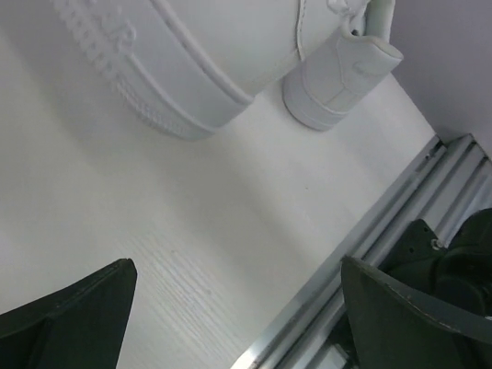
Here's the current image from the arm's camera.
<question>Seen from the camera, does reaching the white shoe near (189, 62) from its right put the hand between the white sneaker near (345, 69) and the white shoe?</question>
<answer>Yes</answer>
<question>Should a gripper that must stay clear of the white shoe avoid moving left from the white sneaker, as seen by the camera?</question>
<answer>Yes</answer>
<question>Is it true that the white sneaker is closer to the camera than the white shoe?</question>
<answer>No</answer>
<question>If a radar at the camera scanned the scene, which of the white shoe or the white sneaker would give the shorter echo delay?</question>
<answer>The white shoe</answer>
